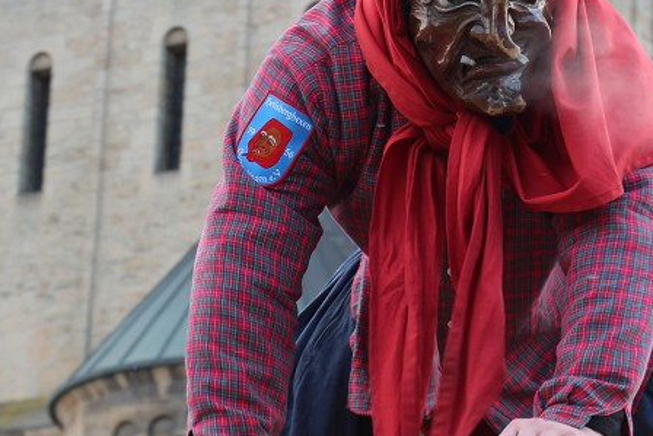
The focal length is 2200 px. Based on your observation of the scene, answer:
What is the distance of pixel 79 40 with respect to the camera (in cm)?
2281

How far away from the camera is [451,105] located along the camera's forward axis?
395 centimetres

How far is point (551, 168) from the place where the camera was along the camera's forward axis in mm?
3985

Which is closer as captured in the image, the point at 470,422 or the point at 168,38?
the point at 470,422

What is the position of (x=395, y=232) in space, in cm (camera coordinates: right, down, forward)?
(13, 3, 407)

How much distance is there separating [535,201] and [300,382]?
701 millimetres

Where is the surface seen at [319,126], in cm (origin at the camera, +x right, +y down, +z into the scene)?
(-1, -17, 406)

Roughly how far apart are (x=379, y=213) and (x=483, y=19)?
0.47 metres

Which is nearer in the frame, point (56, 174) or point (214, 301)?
point (214, 301)

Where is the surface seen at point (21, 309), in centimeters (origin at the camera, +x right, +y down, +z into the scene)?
(-307, 93, 2237)

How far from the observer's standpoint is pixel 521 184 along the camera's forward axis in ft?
13.0

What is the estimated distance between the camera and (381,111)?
409 centimetres

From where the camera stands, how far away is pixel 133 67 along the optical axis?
73.4 feet

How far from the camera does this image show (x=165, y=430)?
18078 mm

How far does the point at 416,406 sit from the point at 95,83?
61.6 ft

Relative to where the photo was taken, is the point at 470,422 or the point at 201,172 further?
the point at 201,172

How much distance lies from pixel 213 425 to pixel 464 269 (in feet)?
1.76

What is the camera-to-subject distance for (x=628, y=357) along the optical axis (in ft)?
12.2

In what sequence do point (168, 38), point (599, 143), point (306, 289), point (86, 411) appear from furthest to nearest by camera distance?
point (168, 38), point (86, 411), point (306, 289), point (599, 143)

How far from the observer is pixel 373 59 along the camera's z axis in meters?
3.96

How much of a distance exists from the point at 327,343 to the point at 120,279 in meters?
17.5

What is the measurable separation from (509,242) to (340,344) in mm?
467

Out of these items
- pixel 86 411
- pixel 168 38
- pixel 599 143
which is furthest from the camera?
pixel 168 38
